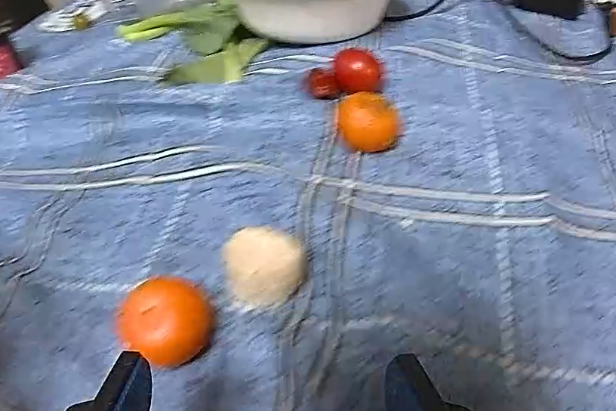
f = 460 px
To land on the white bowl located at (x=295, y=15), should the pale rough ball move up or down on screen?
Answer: Up.
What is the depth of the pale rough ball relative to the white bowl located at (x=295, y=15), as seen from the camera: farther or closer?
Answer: Closer.
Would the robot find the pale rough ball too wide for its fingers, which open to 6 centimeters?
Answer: No.
